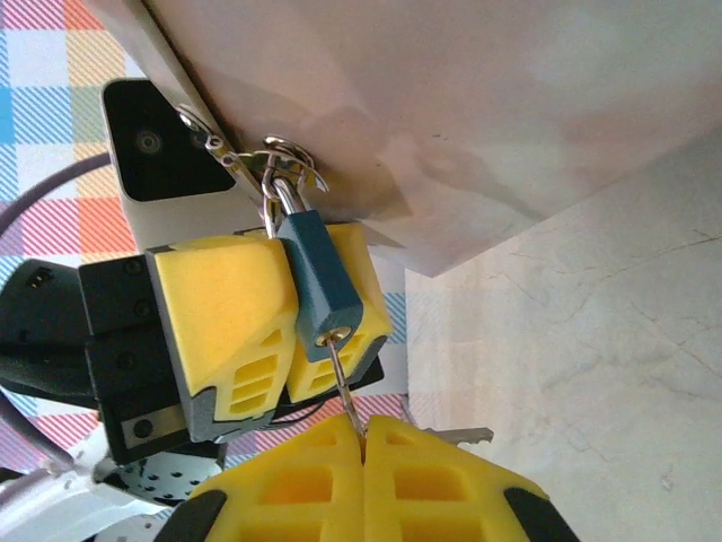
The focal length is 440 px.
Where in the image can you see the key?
[346,390]

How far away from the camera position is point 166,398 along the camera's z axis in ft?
0.492

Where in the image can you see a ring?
(288,151)

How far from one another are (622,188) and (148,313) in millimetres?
191

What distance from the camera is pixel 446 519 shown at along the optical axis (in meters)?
0.059

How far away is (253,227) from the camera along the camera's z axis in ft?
0.553

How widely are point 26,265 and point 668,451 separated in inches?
11.16

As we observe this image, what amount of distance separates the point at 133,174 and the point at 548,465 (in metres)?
0.261

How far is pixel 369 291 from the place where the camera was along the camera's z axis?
0.355 ft

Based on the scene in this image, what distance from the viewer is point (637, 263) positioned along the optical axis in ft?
0.582

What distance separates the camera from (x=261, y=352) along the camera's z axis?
0.097 meters

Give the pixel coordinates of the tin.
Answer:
(451, 113)

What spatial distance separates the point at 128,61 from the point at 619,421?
799 millimetres

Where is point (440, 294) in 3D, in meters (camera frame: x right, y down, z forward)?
(0.090, 0.023, 0.473)

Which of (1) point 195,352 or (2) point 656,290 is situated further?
(2) point 656,290

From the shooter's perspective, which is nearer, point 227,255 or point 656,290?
point 227,255

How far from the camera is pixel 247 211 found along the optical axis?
17.0 cm

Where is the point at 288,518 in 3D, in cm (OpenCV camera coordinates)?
(-0.9, 3.3, 5.9)

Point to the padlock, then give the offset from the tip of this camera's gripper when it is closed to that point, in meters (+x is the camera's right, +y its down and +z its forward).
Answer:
(322,283), offset (-0.008, -0.033, -0.007)

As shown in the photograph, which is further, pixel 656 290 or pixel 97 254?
pixel 97 254

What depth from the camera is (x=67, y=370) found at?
204 mm
